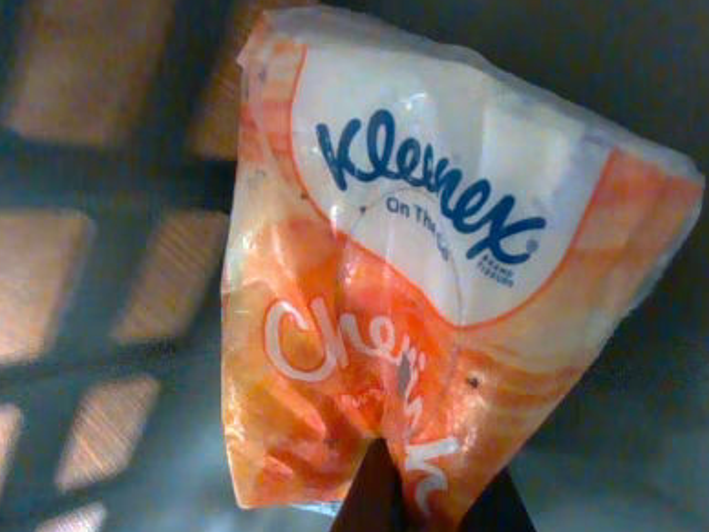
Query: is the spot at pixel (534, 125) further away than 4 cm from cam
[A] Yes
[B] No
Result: [A]
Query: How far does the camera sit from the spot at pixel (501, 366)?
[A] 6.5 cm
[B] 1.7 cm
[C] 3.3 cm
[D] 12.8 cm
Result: [A]
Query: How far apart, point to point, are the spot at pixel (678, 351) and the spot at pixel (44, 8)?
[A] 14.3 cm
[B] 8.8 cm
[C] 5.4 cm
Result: [B]
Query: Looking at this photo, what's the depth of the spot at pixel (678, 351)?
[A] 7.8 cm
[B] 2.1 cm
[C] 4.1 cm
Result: [A]
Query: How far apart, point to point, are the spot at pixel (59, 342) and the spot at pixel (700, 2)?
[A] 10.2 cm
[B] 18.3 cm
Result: [A]
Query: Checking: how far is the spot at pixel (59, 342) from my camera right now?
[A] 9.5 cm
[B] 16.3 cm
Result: [A]
